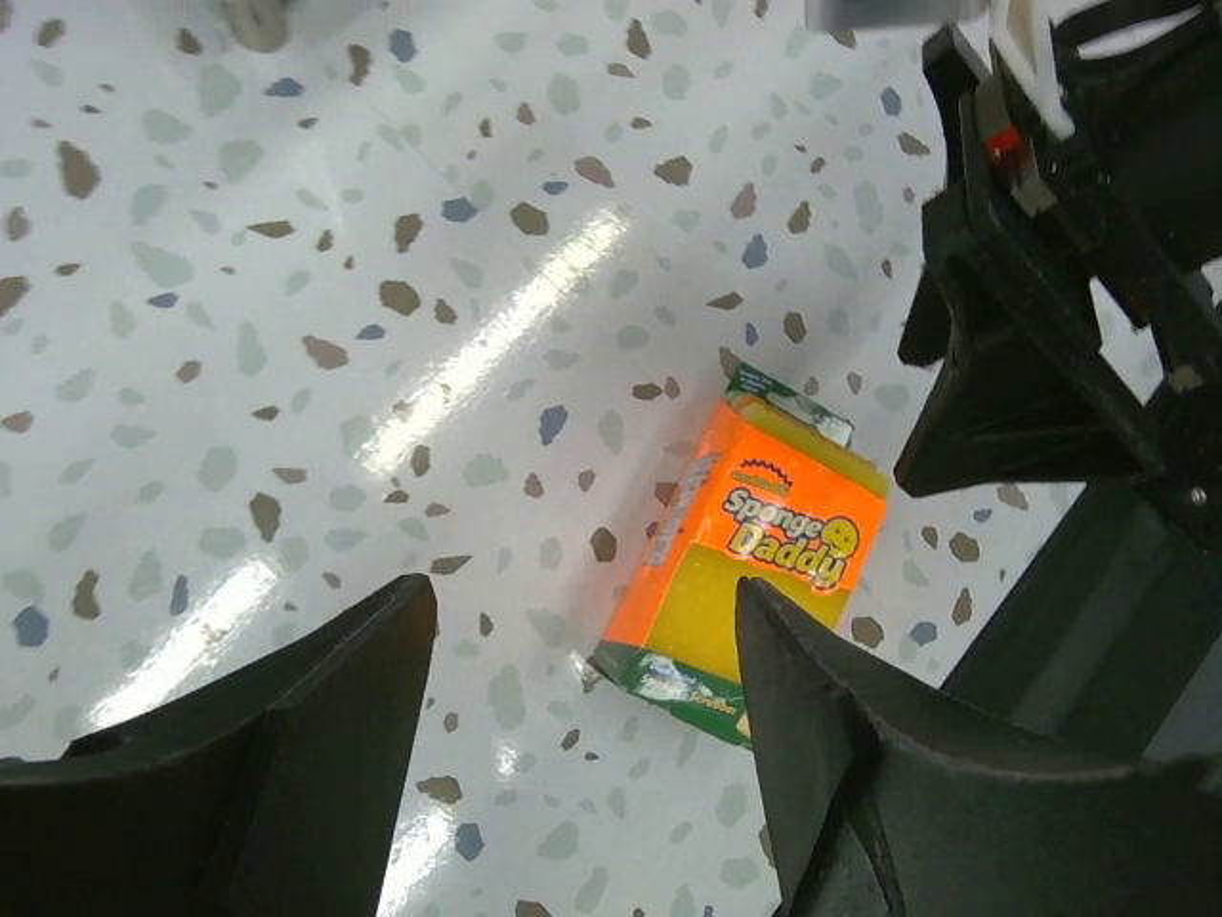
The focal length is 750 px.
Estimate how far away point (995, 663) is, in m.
0.382
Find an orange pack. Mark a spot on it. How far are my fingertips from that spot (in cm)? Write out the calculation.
Where the fingertips would meet: at (582, 588), depth ≈ 14.8 cm
Orange pack: at (774, 505), depth ≈ 29.2 cm
Forward = object depth - fingertip depth = 29.2 - 14.8 = 14.4 cm
Right of the fingertips ≈ 6.7 cm
Down from the fingertips ≈ -0.8 cm
Total distance = √(forward² + right² + down²) = √(14.4² + 6.7² + (-0.8)²) = 15.9 cm
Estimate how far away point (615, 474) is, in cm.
34.8
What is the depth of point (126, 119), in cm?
31.4
